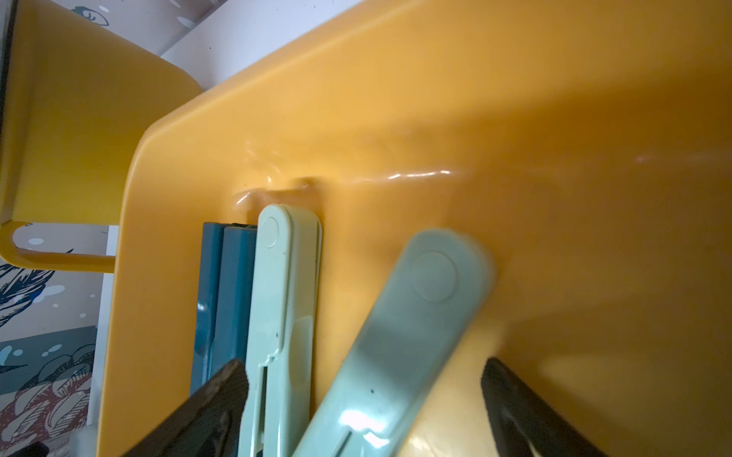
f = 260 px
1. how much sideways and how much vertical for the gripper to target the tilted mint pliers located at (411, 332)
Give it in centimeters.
right: 1.7, up: 1.4
